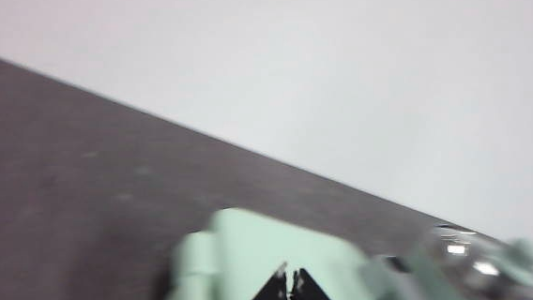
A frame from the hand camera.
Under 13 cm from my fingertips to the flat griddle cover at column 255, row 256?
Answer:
no
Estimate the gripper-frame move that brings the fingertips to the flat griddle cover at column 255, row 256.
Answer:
2.9 cm to the left; 10.6 cm down; 19.5 cm forward
